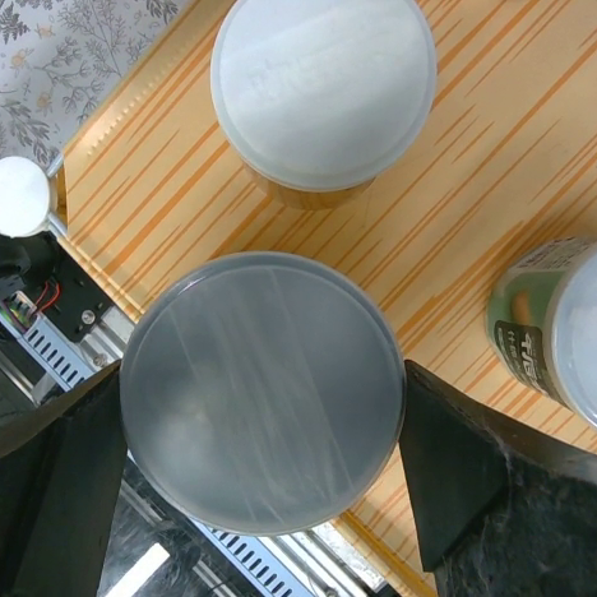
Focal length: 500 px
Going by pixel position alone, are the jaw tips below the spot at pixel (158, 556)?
No.
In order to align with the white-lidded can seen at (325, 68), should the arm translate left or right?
Right.
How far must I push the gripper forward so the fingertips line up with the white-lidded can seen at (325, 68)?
5.3 cm.
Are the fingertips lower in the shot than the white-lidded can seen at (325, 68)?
Yes.
